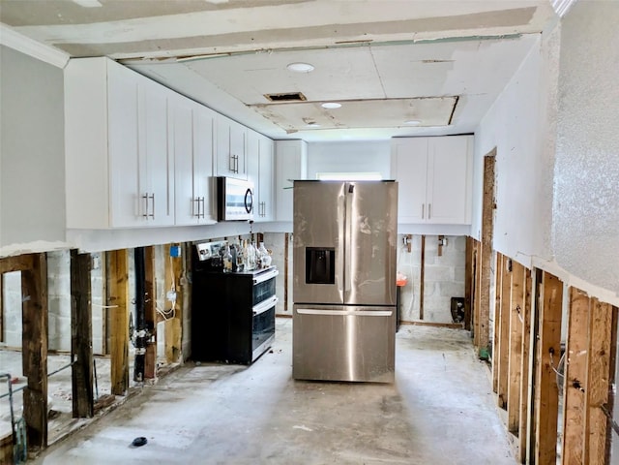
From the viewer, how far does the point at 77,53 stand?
246cm

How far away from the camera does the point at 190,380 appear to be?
153 inches

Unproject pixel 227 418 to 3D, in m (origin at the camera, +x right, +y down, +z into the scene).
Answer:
(-0.60, 1.37, 3.14)

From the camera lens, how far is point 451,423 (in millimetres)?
3072

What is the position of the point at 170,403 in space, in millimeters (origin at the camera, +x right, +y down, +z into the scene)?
(-1109, 1364, 3412)

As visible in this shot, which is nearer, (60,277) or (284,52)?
(284,52)

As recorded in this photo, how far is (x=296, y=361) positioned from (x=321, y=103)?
228cm

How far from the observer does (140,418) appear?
3.16 m

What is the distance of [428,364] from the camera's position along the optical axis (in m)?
4.28

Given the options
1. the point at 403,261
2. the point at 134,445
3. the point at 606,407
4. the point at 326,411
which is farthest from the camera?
the point at 403,261

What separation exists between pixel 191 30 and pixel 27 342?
83.6 inches

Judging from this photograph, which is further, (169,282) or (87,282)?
(169,282)

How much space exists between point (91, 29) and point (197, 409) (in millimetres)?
2662

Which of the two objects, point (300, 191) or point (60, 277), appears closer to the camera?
point (300, 191)

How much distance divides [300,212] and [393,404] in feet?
5.86

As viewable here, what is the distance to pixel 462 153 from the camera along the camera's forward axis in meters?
4.91

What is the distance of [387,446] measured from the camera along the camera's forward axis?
2783 millimetres

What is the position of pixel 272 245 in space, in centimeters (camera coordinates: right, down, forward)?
(-52, 18, 596)

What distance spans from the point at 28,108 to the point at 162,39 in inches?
33.4

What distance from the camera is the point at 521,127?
2.48 metres

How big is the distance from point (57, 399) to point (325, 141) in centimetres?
403

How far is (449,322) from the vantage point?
18.2 ft

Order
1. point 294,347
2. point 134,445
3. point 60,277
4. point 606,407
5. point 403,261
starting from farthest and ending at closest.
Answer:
point 403,261, point 60,277, point 294,347, point 134,445, point 606,407
